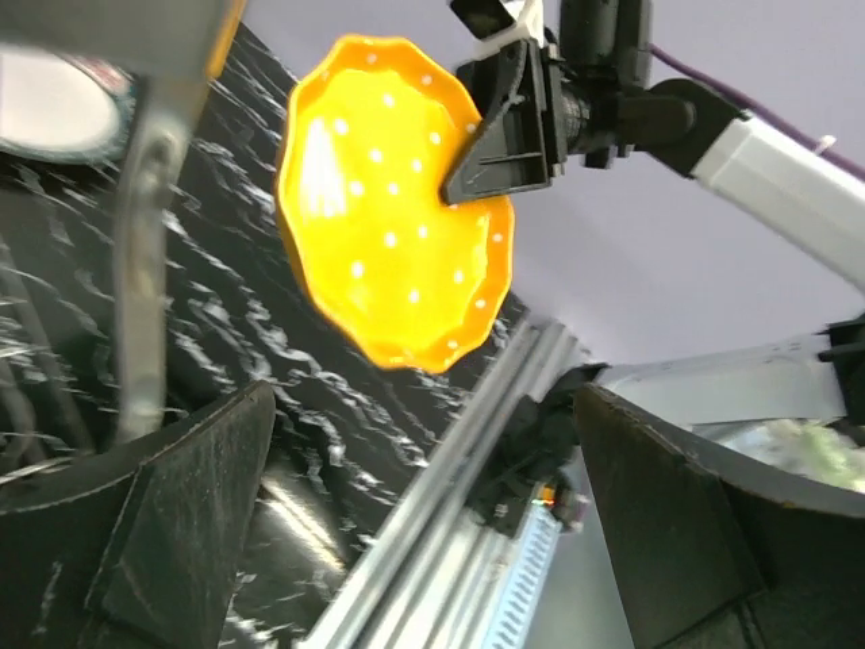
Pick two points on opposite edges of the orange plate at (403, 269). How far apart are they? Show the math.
Physical size ≈ 19.0 cm
Edge pixels: (334, 47), (450, 366)
Apparent size = √((450 − 334)² + (366 − 47)²) = 339 px
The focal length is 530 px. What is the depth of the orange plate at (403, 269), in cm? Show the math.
Distance from the camera = focal length × physical size ÷ apparent size = 530 × 19.0 ÷ 339 = 29.7 cm
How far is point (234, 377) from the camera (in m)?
0.48
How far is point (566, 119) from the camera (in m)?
0.39
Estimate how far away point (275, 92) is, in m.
0.77
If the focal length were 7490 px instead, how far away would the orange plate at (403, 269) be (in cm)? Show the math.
Distance from the camera = focal length × physical size ÷ apparent size = 7490 × 19.0 ÷ 339 = 419.8 cm
